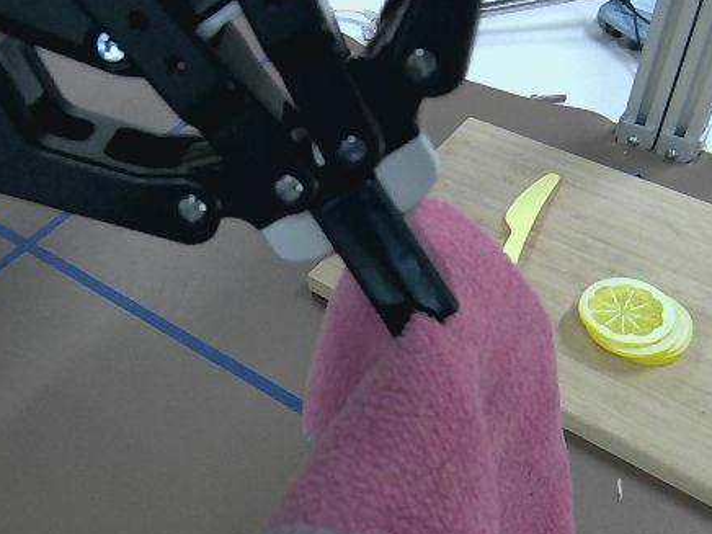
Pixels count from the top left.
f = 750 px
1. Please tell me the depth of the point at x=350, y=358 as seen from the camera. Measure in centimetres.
21.4 centimetres
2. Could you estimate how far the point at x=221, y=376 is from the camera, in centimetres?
52.8 centimetres
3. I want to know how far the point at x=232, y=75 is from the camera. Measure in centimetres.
14.8 centimetres
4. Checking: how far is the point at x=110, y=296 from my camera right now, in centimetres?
58.7 centimetres
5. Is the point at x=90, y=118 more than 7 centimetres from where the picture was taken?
yes
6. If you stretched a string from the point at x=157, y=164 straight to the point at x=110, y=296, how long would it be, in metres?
0.453 metres
